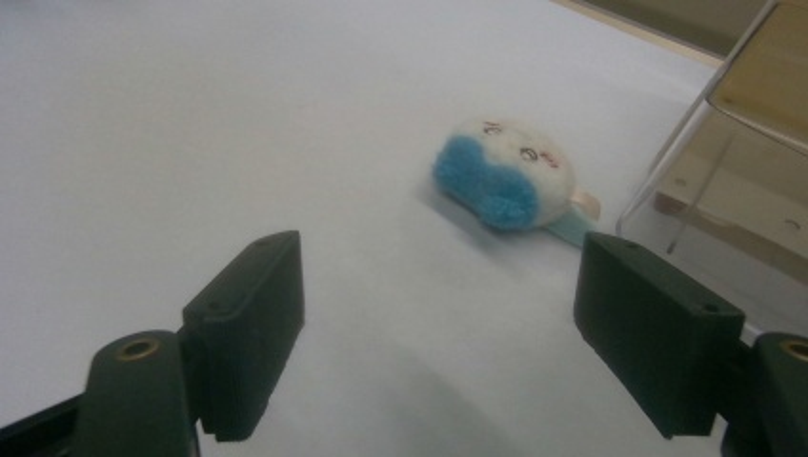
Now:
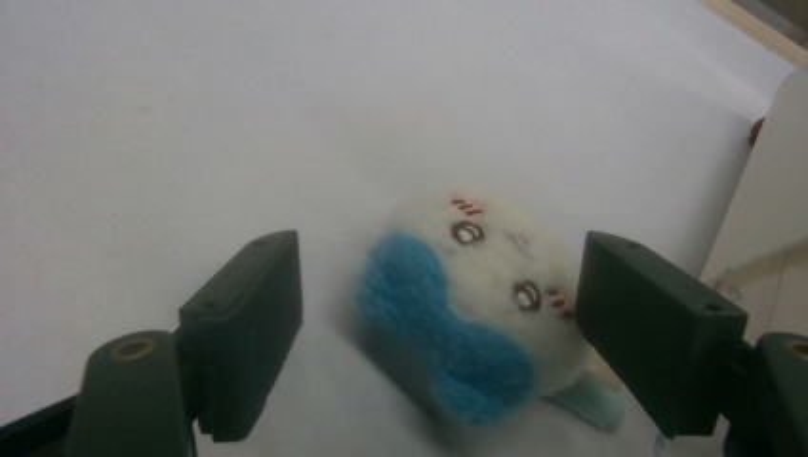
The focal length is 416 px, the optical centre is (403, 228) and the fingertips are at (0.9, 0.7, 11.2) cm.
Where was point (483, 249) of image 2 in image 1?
[501, 134]
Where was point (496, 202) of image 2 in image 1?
[508, 121]
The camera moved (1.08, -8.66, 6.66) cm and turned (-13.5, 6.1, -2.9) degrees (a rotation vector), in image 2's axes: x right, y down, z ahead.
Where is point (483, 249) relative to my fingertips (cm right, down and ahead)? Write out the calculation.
Same point in image 1: (501, 134)
Lens distortion: small
Without the rotation = (501, 134) rotated by (13.5, -6.1, 2.9) degrees = (469, 31)
Disparity in y = 31 − 249 = -218 px
Pixels from centre = 31 − 228 = -197 px
Depth = (focal length × move down − pixels from centre × move ahead) ÷ disparity = (416 × (-8.66) − (-197) × 6.66) ÷ (-218) = (-3602.56 − (-1312.02)) ÷ (-218) = -2290.54 ÷ (-218) = 10.5 cm
Right of the camera = (x − centre x) × depth ÷ focal length = (483 − 403) × 10.5 ÷ 416 = 2.0 cm
Down from the camera = (y − centre y) × depth ÷ focal length = (249 − 228) × 10.5 ÷ 416 = 0.5 cm
From the fingertips = (right, down, depth) − fingertips = (2.0, 0.5, 10.5) − (0.9, 0.7, 11.2) = (1.1, -0.2, -0.7) cm
Would the fingertips close on that exact spot? yes
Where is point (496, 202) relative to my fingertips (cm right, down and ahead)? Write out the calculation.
Same point in image 1: (508, 121)
Lens distortion: small
Without the rotation = (508, 121) rotated by (13.5, -6.1, 2.9) degrees = (477, 16)
Disparity in y = 16 − 202 = -186 px
Pixels from centre = 16 − 228 = -212 px
Depth = (focal length × move down − pixels from centre × move ahead) ÷ disparity = (416 × (-8.66) − (-212) × 6.66) ÷ (-186) = (-3602.56 − (-1411.92)) ÷ (-186) = -2190.64 ÷ (-186) = 11.8 cm
Right of the camera = (x − centre x) × depth ÷ focal length = (496 − 403) × 11.8 ÷ 416 = 2.6 cm
Down from the camera = (y − centre y) × depth ÷ focal length = (202 − 228) × 11.8 ÷ 416 = -0.7 cm
From the fingertips = (right, down, depth) − fingertips = (2.6, -0.7, 11.8) − (0.9, 0.7, 11.2) = (1.7, -1.4, 0.6) cm
Would the fingertips close on that exact spot? maybe
